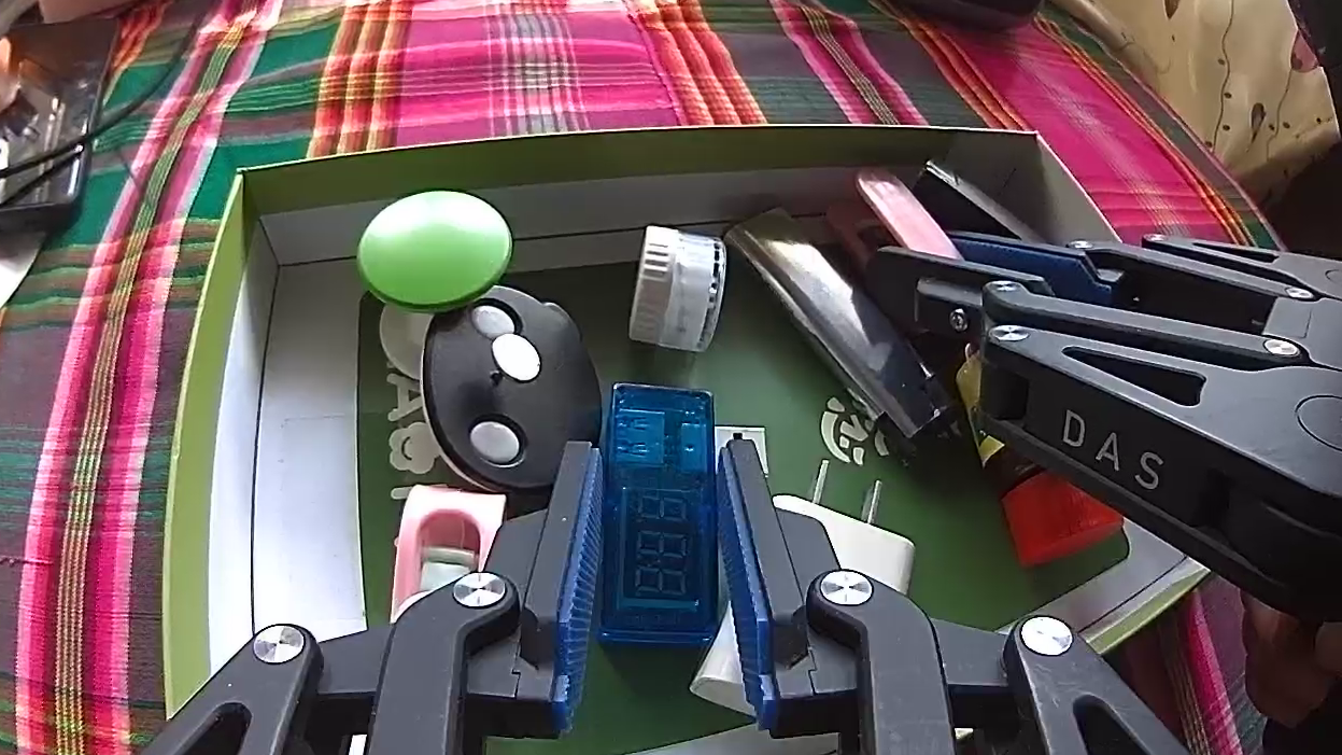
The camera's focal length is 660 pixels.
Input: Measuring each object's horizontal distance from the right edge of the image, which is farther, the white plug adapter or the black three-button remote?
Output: the black three-button remote
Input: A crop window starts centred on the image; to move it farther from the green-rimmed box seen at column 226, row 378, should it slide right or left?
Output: right
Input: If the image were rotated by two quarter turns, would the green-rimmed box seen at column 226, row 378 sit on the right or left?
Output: right
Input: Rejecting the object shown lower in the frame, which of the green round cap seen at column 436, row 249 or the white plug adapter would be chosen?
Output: the green round cap
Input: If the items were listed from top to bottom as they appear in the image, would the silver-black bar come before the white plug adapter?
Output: yes
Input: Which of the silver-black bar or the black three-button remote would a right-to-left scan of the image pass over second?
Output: the black three-button remote
